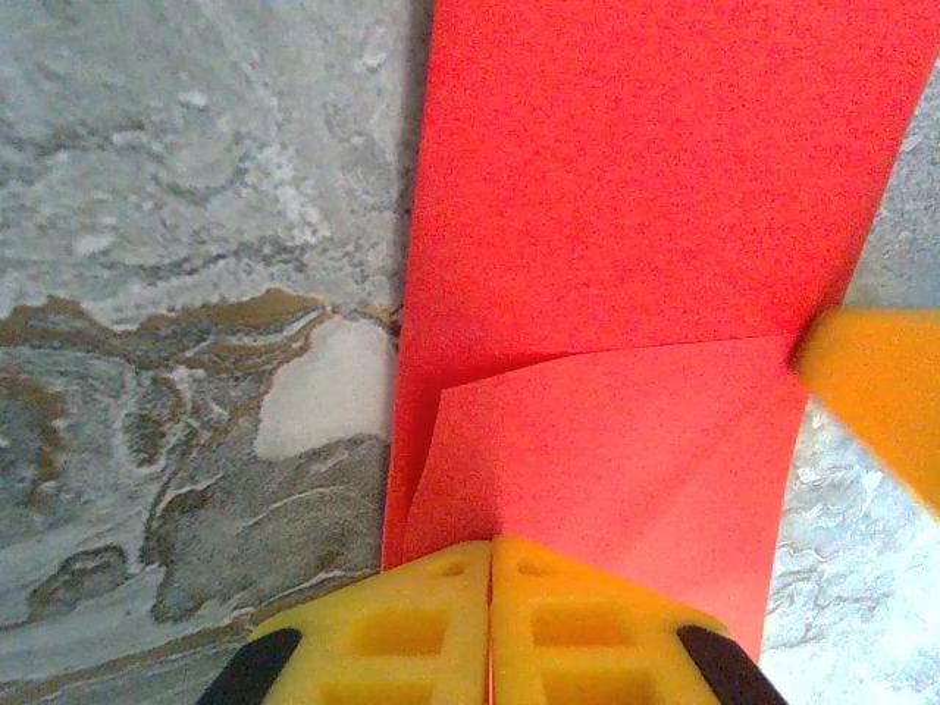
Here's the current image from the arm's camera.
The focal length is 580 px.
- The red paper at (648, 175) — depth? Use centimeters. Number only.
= 7.7
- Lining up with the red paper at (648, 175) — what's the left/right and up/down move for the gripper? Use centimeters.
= 2.2 right; 6.0 up
